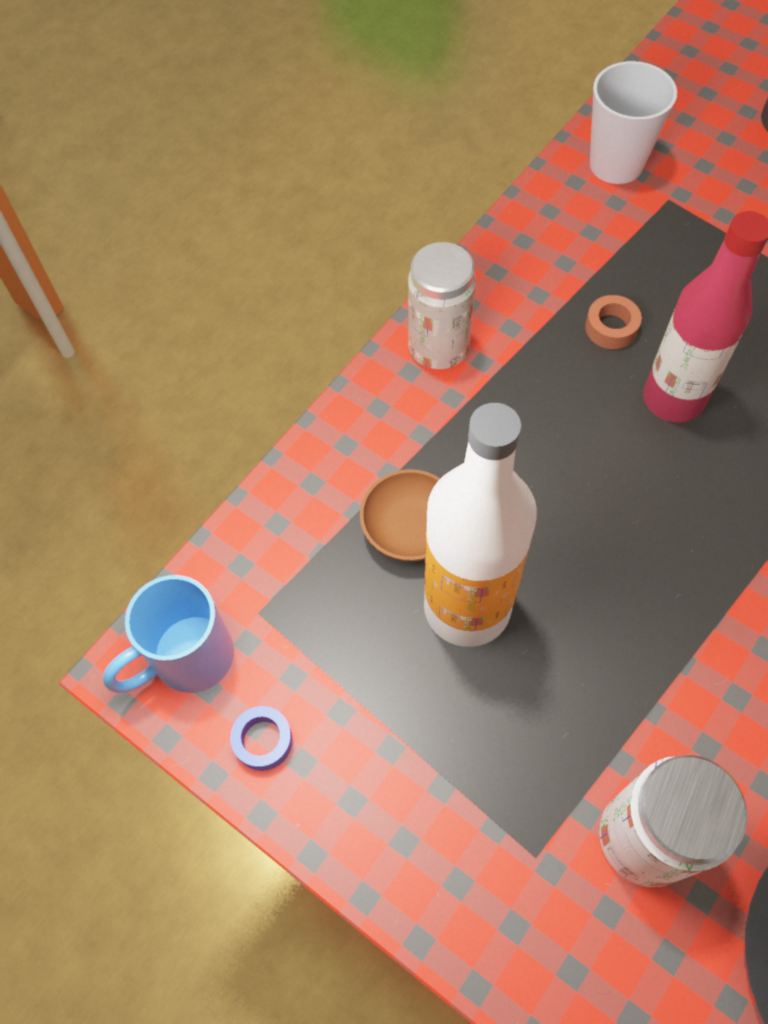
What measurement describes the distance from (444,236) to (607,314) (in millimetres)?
1301

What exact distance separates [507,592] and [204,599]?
9.61 inches

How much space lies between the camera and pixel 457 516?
2.085 ft

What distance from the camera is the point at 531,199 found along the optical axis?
1.040m

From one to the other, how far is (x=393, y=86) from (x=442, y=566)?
2050mm

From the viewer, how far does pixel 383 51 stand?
97.22 inches

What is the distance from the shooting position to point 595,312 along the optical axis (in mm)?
947

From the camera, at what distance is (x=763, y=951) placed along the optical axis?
0.698 metres

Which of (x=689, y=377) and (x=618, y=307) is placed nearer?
(x=689, y=377)

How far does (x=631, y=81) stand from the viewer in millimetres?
1005

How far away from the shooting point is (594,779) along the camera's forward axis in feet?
2.515

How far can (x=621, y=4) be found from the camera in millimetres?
2527

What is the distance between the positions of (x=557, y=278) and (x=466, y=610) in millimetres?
422

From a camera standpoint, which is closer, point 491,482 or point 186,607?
point 491,482

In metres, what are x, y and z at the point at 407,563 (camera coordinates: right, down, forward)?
(0.021, 0.046, 0.853)

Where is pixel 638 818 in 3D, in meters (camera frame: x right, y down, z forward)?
(0.168, 0.202, 0.632)

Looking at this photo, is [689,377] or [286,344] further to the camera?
[286,344]
